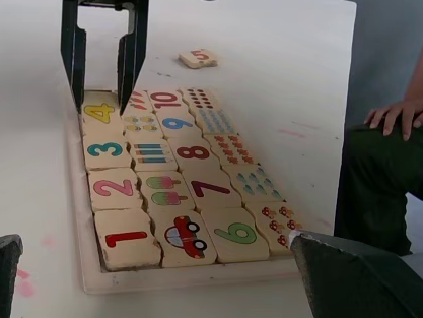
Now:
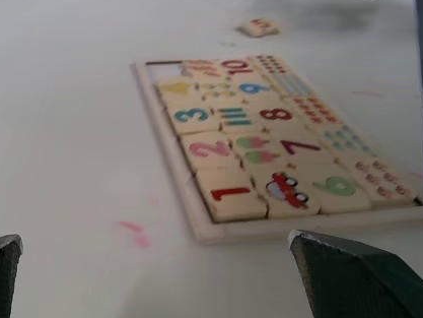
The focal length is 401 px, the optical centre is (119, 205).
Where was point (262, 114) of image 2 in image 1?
[179, 152]
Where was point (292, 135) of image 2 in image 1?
[205, 176]
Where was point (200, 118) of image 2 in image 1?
[113, 153]
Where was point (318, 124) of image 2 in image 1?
[233, 165]
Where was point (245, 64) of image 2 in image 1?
[174, 97]
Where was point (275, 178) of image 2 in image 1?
[177, 223]
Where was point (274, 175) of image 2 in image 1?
[176, 219]
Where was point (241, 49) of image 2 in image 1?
[174, 81]
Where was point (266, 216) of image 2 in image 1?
[159, 265]
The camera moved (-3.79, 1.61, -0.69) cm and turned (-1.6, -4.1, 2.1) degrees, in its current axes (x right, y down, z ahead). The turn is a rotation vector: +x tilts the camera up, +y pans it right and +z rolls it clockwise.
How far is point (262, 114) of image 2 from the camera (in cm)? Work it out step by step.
Match in image 1: (179, 152)
Lens distortion: small
Corrected for the turn = (179, 152) rotated by (1.6, 4.1, -2.1) degrees = (207, 137)
Disparity in x = 207 − 262 = -55 px
Pixels from centre = 207 − 119 = 88 px
Depth = (focal length × move right − pixels from centre × move ahead) ÷ disparity = (401 × (-3.79) − 88 × (-0.69)) ÷ (-55) = (-1519.79 − (-60.72)) ÷ (-55) = -1459.07 ÷ (-55) = 26.5 cm
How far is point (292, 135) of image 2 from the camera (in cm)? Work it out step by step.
Match in image 1: (205, 176)
Lens distortion: small
Corrected for the turn = (205, 176) rotated by (1.6, 4.1, -2.1) degrees = (234, 160)
Disparity in x = 234 − 292 = -58 px
Pixels from centre = 234 − 119 = 115 px
Depth = (focal length × move right − pixels from centre × move ahead) ÷ disparity = (401 × (-3.79) − 115 × (-0.69)) ÷ (-58) = (-1519.79 − (-79.35)) ÷ (-58) = -1440.44 ÷ (-58) = 24.8 cm
